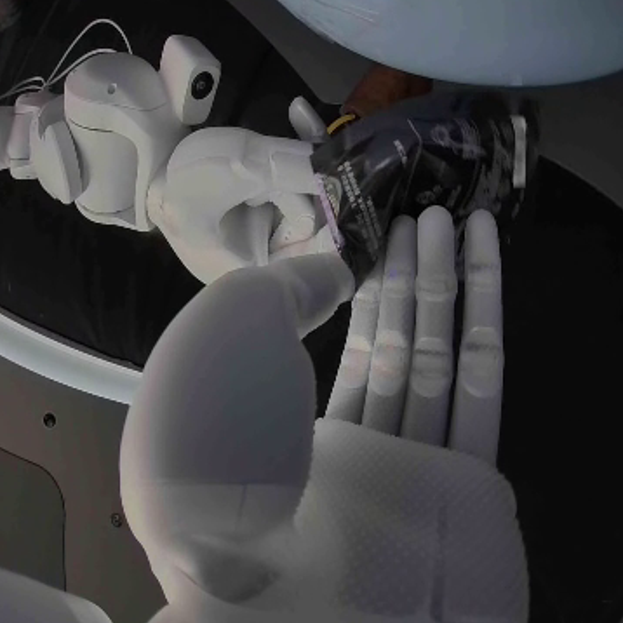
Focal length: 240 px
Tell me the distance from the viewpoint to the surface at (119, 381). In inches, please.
That's 44.2 inches.
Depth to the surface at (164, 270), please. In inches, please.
Approximately 41.6 inches.
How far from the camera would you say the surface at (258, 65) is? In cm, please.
Somewhere near 77.5 centimeters.
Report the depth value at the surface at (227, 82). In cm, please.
About 77.3 centimeters from the camera.
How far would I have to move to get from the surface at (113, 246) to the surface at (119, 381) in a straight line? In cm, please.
It comes to 68.3 centimeters.
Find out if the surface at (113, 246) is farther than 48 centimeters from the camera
yes
